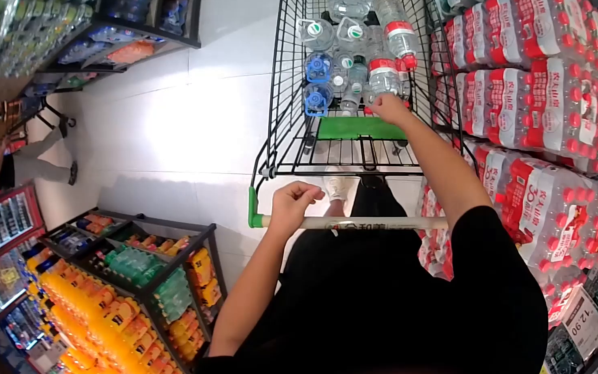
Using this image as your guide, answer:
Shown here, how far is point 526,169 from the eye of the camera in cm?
43.4

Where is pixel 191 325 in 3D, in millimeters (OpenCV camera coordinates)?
(-691, 879, 1293)

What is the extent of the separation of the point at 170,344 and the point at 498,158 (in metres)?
1.844

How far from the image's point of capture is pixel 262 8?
114.1cm

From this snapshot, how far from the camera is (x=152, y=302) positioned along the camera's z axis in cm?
106.5

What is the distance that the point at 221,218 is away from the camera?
1.703 meters

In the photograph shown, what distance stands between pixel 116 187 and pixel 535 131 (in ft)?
8.822

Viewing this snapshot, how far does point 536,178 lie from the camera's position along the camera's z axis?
1.272ft

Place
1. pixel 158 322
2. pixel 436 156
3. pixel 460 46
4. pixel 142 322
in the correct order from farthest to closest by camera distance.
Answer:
pixel 158 322 > pixel 142 322 > pixel 460 46 > pixel 436 156

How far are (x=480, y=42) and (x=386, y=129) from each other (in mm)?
537

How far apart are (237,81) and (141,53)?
2.325 ft

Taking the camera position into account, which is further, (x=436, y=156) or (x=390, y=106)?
(x=390, y=106)

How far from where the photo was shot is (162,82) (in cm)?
150.0

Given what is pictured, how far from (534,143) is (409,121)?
0.420 metres

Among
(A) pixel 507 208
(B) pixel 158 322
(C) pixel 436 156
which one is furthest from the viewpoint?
(B) pixel 158 322

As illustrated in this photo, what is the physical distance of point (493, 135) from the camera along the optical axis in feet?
1.961

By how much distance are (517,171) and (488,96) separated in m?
0.313

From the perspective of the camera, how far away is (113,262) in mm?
1146

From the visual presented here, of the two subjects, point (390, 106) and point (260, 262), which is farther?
point (390, 106)

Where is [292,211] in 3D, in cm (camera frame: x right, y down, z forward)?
(-1.1, 4.5, 46.0)

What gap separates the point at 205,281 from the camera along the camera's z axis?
1.517 metres

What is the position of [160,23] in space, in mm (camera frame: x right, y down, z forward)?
(-746, -863, 950)

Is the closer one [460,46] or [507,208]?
[507,208]
